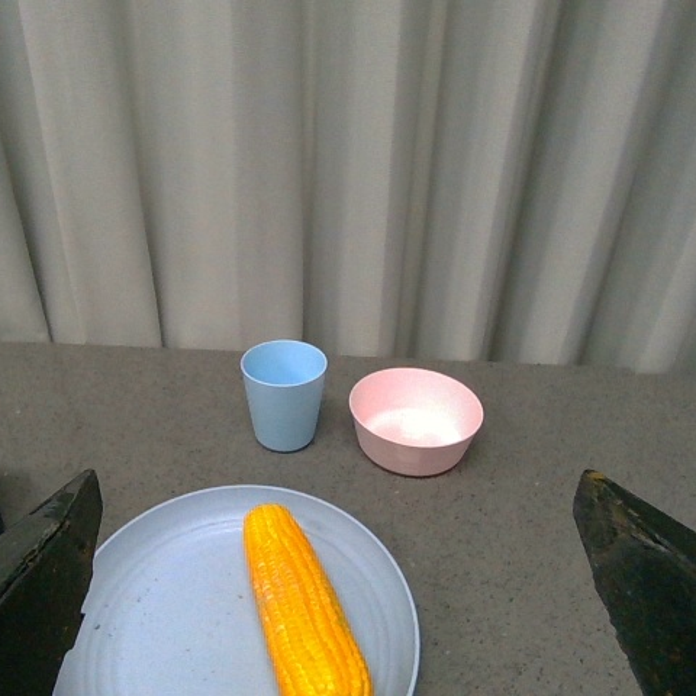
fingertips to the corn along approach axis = 0.146 m.
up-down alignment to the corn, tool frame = 0.226 m down.
